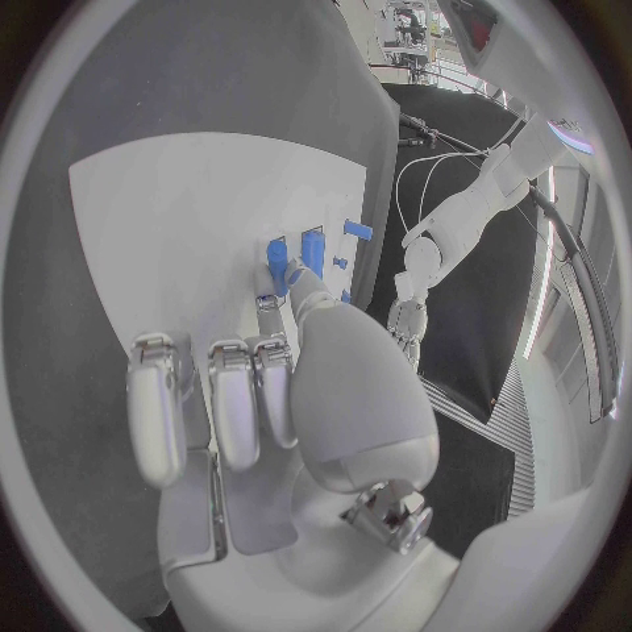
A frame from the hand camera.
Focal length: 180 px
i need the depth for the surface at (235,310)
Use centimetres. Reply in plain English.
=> Estimated at 14.0 cm.
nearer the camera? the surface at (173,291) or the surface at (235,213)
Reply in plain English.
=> That would be the surface at (173,291).
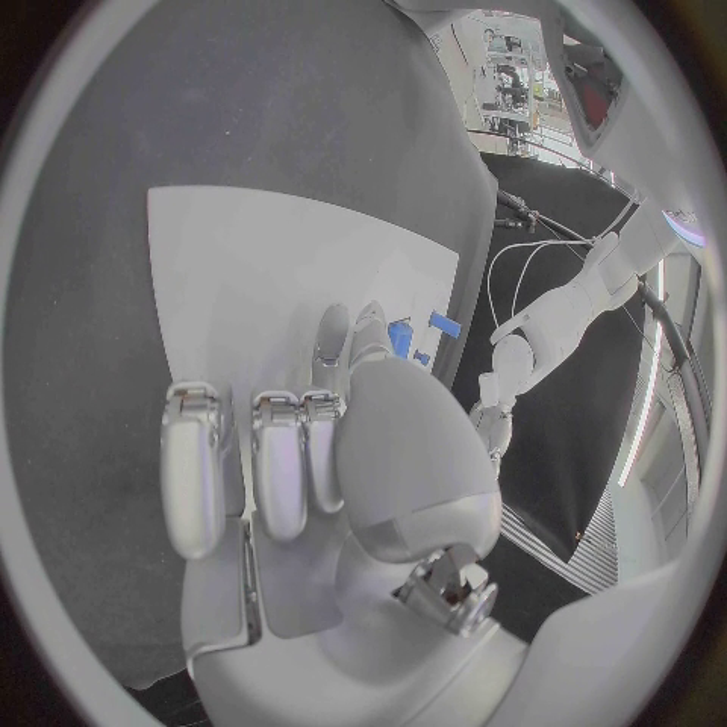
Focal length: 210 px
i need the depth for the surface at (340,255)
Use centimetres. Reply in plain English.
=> Estimated at 13.7 cm.
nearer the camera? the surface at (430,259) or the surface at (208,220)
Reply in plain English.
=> That would be the surface at (208,220).
